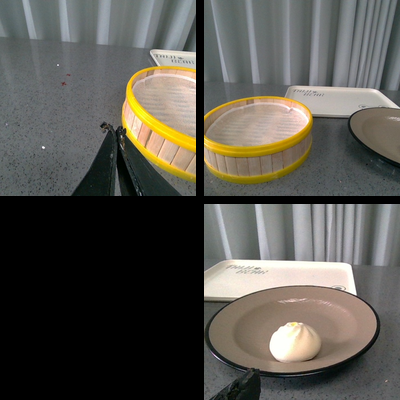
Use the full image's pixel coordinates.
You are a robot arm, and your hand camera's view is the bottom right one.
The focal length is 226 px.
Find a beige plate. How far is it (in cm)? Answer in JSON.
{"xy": [334, 319], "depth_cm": 35.4}
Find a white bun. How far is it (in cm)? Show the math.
Position in the image: (295, 343)
Opposite edges: (270, 342), (320, 342)
Size in pixels = 320 - 270 = 50 px
Real size ~ 5.6 cm
Depth = focal length * real size / size in pixels = 226 * 5.6 / 50 = 25.3 cm
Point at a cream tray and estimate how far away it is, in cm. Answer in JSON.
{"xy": [289, 277], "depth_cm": 60.2}
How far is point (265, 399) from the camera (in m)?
0.245
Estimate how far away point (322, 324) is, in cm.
35.1
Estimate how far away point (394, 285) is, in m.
0.564
